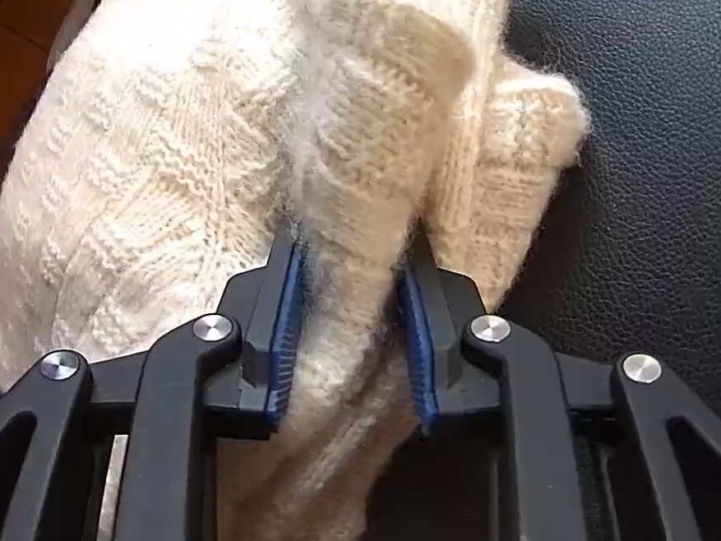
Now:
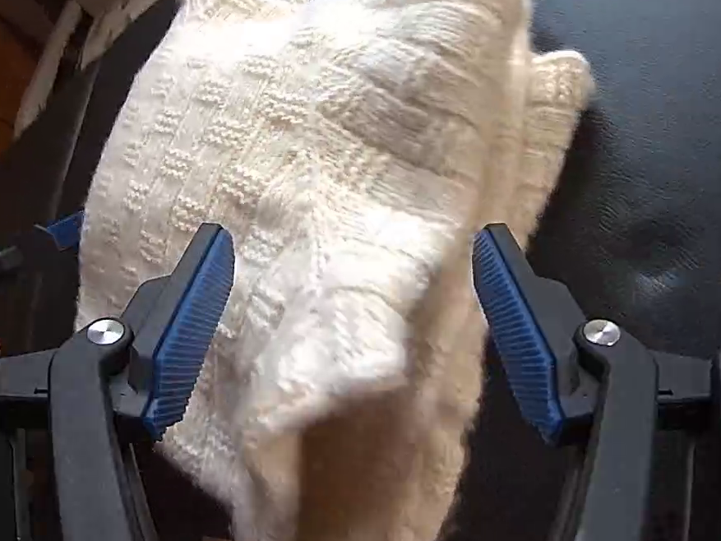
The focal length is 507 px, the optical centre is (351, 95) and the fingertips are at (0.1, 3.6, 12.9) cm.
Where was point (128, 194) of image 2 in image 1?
[16, 218]
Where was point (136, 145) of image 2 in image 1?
[32, 159]
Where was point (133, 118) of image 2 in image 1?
[38, 123]
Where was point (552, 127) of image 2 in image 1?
[507, 201]
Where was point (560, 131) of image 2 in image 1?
[520, 205]
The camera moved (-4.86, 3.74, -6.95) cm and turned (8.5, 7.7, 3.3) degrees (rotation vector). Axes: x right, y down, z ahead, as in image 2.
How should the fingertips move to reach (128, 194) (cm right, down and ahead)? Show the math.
Same point in image 1: (16, 218)
Lens distortion: too large to triangulate
Estimated depth ≈ 21.4 cm
Right of the camera ≈ -10.2 cm
Down from the camera ≈ 4.6 cm
Offset = (right, down, depth) − fingertips = (-10.2, 4.6, 21.4) − (0.1, 3.6, 12.9) = (-10.3, 1.0, 8.5) cm
Between the fingers? no
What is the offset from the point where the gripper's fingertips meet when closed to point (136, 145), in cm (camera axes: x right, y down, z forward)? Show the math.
Same point in image 1: (32, 159)
Lens distortion: too large to triangulate
Estimated depth ≈ 22.6 cm
Right of the camera ≈ -10.2 cm
Down from the camera ≈ 2.4 cm
Offset = (right, down, depth) − fingertips = (-10.2, 2.4, 22.6) − (0.1, 3.6, 12.9) = (-10.3, -1.2, 9.7) cm
Between the fingers? no
